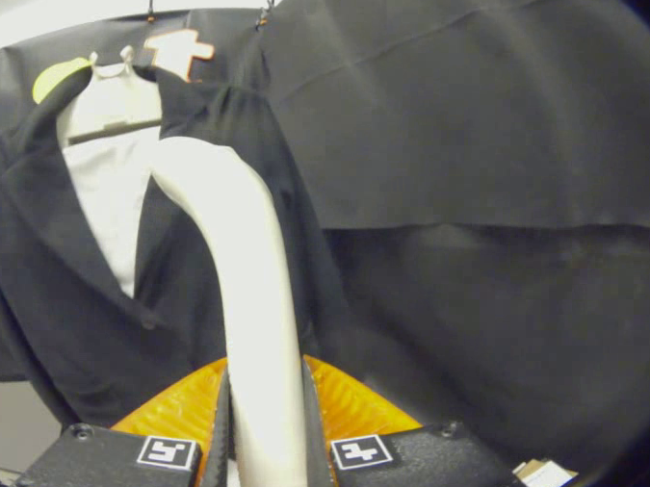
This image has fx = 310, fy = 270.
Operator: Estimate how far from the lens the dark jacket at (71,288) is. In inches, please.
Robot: 8 in
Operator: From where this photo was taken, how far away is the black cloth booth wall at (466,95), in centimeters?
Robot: 37 cm
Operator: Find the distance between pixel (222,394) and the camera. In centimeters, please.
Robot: 10 cm
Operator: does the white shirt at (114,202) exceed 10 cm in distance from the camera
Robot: yes
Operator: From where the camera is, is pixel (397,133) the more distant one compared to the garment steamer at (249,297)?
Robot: yes
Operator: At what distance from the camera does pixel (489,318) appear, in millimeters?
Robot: 462 mm
